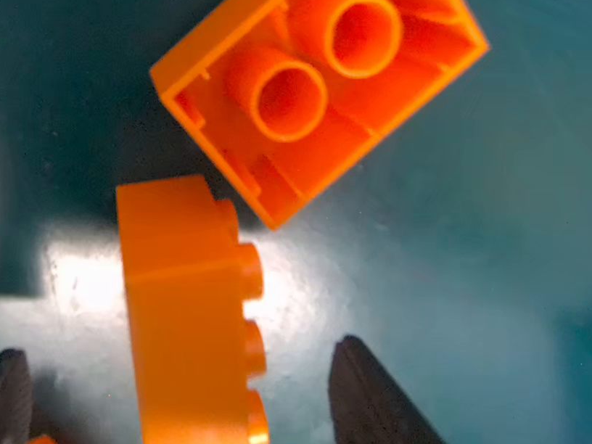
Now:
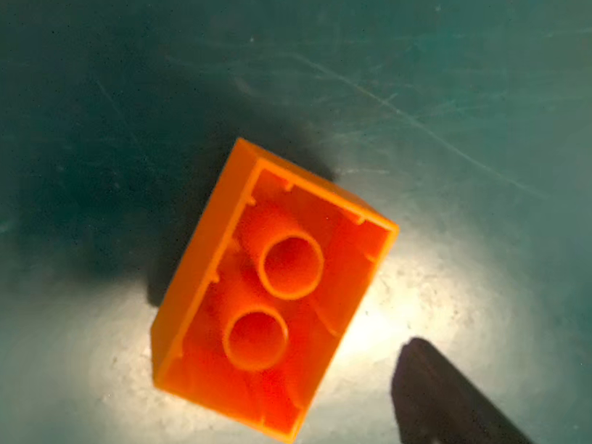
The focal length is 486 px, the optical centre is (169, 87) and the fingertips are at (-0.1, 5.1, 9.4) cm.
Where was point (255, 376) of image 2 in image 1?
[265, 145]
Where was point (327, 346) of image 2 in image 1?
[354, 142]
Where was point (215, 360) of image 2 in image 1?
[231, 107]
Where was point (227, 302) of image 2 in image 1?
[274, 49]
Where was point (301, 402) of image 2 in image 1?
[302, 190]
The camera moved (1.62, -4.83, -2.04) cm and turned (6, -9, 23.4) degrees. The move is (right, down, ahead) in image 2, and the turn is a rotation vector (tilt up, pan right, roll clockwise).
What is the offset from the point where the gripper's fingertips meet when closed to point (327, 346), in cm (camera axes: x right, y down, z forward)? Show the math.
Same point in image 1: (354, 142)
Lens distortion: small
Without the rotation = (354, 142) rotated by (-6, 9, -23.4) degrees = (466, 97)
Parallax in y = 97 - 346 = -249 px
Pixels from centre = 97 - 87 = 10 px
Depth = (focal length * move down - pixels from centre * move ahead) / parallax = (486 * (-4.83) - 10 * (-2.04)) / (-249) = (-2347.38 - (-20.4)) / (-249) = -2326.98 / (-249) = 9.3 cm
Right of the camera ~ 3.0 cm
Down from the camera ~ 4.6 cm
From the fingertips = (right, down, depth) - fingertips = (3.0, 4.6, 9.3) - (-0.1, 5.1, 9.4) = (3.1, -0.5, -0.1) cm
Between the fingers? maybe
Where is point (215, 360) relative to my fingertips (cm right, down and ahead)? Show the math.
Same point in image 1: (231, 107)
Lens distortion: small, but non-square pixels can throw off triangulation
Depth by eye ~ 10.6 cm
Right of the camera ~ 1.0 cm
Down from the camera ~ 5.5 cm
From the fingertips = (right, down, depth) - fingertips = (1.0, 5.5, 10.6) - (-0.1, 5.1, 9.4) = (1.1, 0.4, 1.2) cm
Between the fingers? maybe
